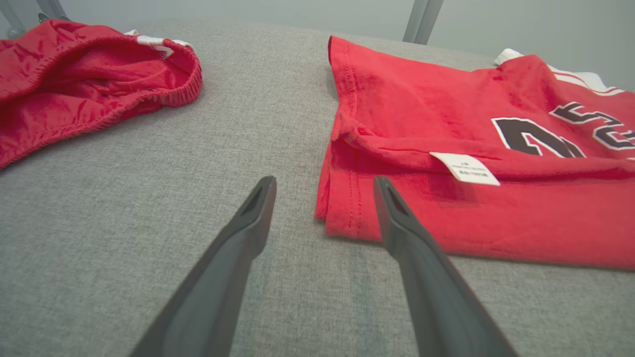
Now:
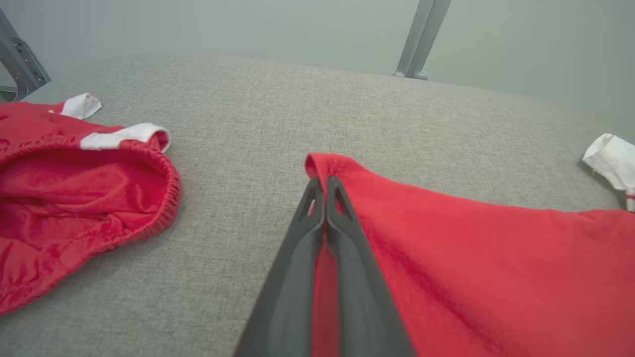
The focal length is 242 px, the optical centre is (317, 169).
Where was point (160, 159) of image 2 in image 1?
[190, 53]
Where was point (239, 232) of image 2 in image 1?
[241, 109]
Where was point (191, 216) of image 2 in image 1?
[208, 99]
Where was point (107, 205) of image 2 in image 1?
[151, 81]
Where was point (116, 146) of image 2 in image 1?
[160, 42]
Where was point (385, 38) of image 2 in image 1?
[388, 19]
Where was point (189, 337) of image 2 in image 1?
[202, 155]
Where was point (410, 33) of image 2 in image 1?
[412, 13]
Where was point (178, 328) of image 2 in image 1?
[195, 150]
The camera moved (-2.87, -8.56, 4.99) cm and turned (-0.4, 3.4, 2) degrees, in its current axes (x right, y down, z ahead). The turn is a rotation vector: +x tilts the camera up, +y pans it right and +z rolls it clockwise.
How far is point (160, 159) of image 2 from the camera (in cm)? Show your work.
Same point in image 1: (190, 53)
Lens distortion: small
Corrected for the turn = (190, 53) rotated by (0.4, -3.4, -2) degrees = (166, 52)
Disparity in y = 52 - 159 = -107 px
Pixels from centre = 52 - 169 = -117 px
Depth = (focal length × move down - pixels from centre × move ahead) / disparity = (242 × (-8.56) - (-117) × 4.99) / (-107) = (-2071.52 - (-583.83)) / (-107) = -1487.69 / (-107) = 13.9 cm
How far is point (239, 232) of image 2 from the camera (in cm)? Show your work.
Same point in image 1: (241, 109)
Lens distortion: small
Corrected for the turn = (241, 109) rotated by (0.4, -3.4, -2) degrees = (223, 109)
Disparity in y = 109 - 232 = -123 px
Pixels from centre = 109 - 169 = -60 px
Depth = (focal length × move down - pixels from centre × move ahead) / disparity = (242 × (-8.56) - (-60) × 4.99) / (-123) = (-2071.52 - (-299.4)) / (-123) = -1772.12 / (-123) = 14.4 cm
